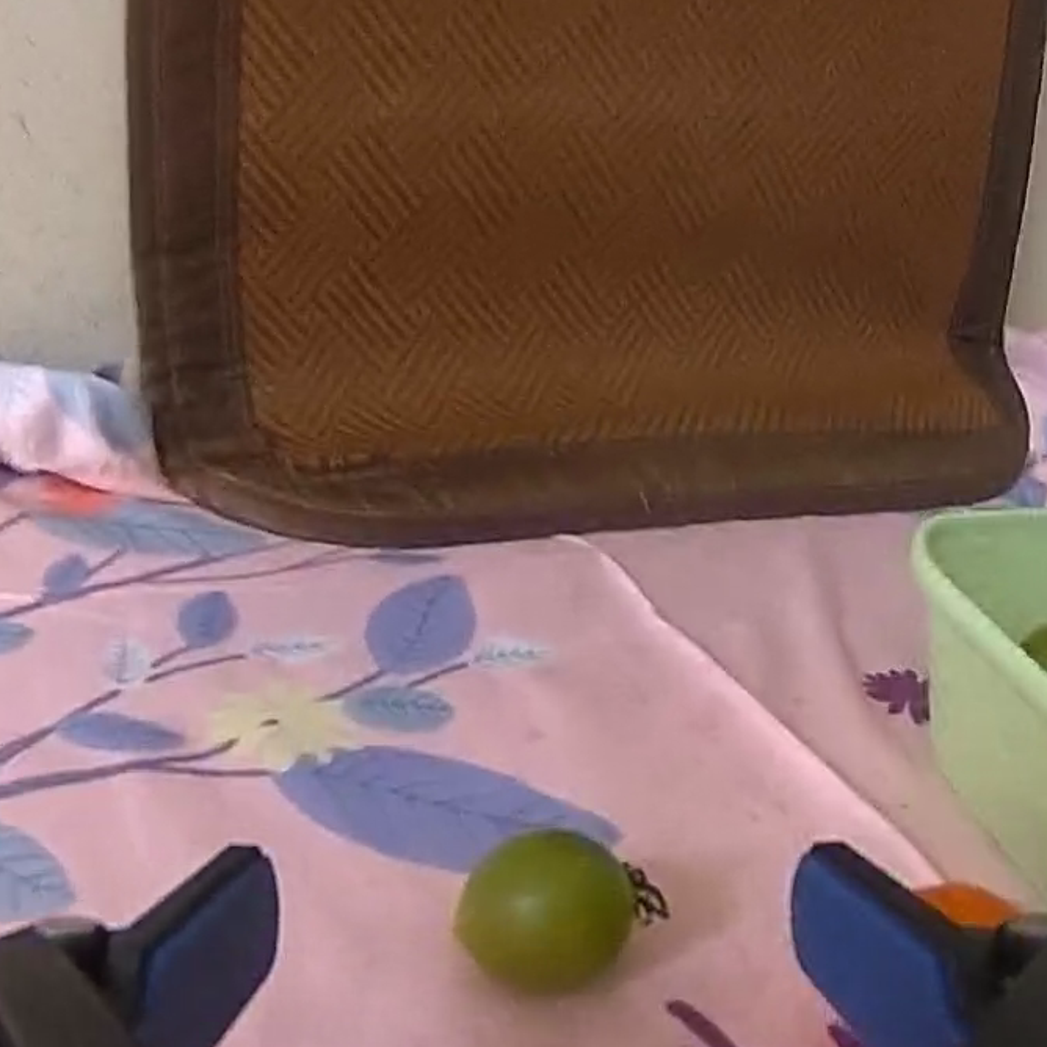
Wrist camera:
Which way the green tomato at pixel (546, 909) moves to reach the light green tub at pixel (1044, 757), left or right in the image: right.
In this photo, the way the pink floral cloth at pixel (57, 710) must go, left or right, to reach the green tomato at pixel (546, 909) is right.
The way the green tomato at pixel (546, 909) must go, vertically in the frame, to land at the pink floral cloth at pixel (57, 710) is up.
